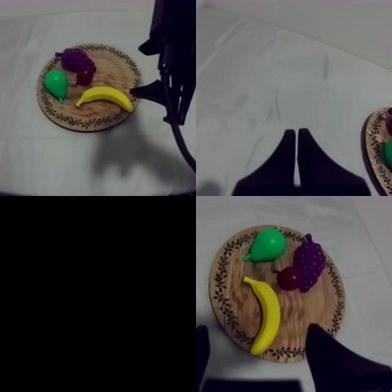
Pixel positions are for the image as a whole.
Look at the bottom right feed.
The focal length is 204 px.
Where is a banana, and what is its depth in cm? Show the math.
Position in the image: (267, 313)
Edge pixels: (260, 281), (267, 348)
Span in the image = sqrt((267 - 260)^2 + (348 - 281)^2) = 67 px
Physical span ≈ 12.5 cm
Distance = focal length * physical span / span in the image = 204 * 12.5 / 67 = 38.1 cm
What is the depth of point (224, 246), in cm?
39.9
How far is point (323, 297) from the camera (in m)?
0.44
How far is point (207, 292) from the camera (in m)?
0.37
